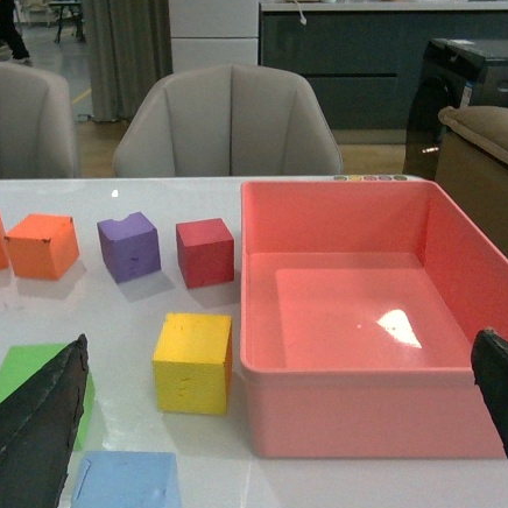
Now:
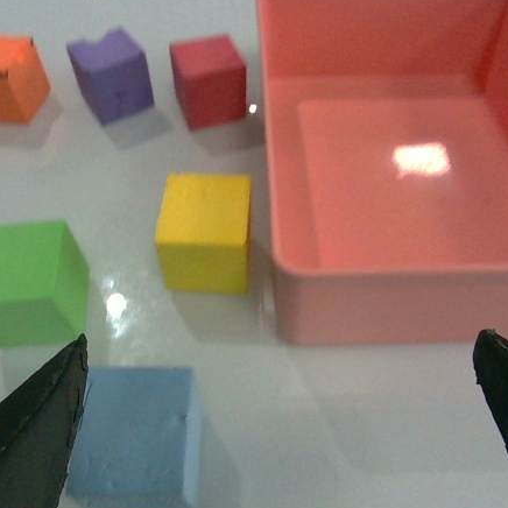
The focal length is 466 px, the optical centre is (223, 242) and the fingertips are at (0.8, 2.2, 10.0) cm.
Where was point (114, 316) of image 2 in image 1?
[112, 430]
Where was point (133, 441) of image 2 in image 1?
[121, 507]
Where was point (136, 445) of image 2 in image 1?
out of view
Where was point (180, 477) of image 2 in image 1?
out of view
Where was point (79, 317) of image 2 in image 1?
[83, 428]
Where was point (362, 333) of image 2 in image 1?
[323, 442]
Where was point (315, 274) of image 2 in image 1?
[275, 372]
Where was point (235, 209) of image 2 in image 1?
[218, 338]
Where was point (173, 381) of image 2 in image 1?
[157, 463]
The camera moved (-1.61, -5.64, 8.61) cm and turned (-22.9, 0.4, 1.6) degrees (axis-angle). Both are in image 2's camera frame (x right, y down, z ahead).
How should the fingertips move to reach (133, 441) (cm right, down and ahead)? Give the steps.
Match in image 1: (121, 507)
Lens distortion: small
Corrected for the turn = (121, 507) rotated by (22.9, -0.4, -1.6) degrees = (135, 299)
Disparity in y = 299 - 441 = -142 px
Pixels from centre = 299 - 242 = 57 px
Depth = (focal length * move down - pixels from centre * move ahead) / disparity = (466 * (-5.64) - 57 * 8.61) / (-142) = (-2628.24 - 490.77) / (-142) = -3119.01 / (-142) = 22.0 cm
Right of the camera = (x - centre x) * depth / focal length = (133 - 223) * 22.0 / 466 = -4.2 cm
Down from the camera = (y - centre y) * depth / focal length = (441 - 242) * 22.0 / 466 = 9.4 cm
Offset = (right, down, depth) - fingertips = (-4.2, 9.4, 22.0) - (0.8, 2.2, 10.0) = (-5.0, 7.2, 12.0) cm
Between the fingers? no
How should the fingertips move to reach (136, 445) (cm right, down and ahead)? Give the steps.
Match in image 1: out of view, so can't triangulate
Depth by eye ~ 22.4 cm
Right of the camera = (x - centre x) * depth / focal length = (136 - 223) * 22.4 / 466 = -4.2 cm
Down from the camera = (y - centre y) * depth / focal length = (445 - 242) * 22.4 / 466 = 9.8 cm
Offset = (right, down, depth) - fingertips = (-4.2, 9.8, 22.4) - (0.8, 2.2, 10.0) = (-5.0, 7.6, 12.4) cm
Between the fingers? no
